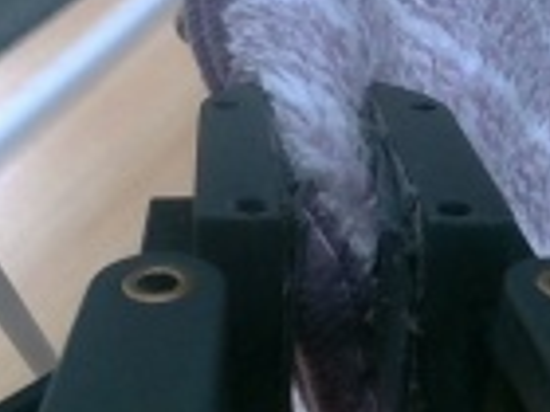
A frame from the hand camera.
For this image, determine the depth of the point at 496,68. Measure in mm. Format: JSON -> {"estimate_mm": 131}
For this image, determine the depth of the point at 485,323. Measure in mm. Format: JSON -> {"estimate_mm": 84}
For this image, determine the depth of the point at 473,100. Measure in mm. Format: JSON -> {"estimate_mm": 128}
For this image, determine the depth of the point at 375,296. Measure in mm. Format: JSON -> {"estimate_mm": 97}
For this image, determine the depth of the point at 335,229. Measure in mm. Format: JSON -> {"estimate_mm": 99}
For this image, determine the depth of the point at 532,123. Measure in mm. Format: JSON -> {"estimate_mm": 133}
